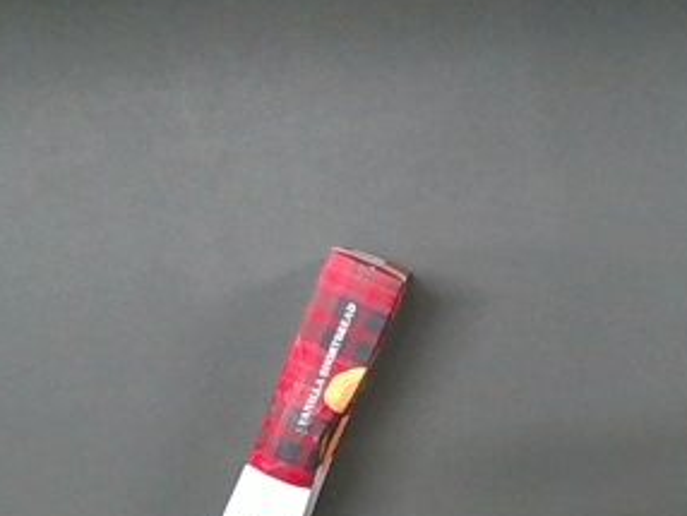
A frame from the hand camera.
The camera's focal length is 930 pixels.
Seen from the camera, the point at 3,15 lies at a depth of 55.9 cm.
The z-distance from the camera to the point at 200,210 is 55.1 cm.
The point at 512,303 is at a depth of 53.7 cm.
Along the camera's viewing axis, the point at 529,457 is 53.7 cm out.
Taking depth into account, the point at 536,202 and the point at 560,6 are 10.9 cm apart.
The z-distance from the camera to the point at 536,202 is 53.6 cm.
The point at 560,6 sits 53.5 cm from the camera.
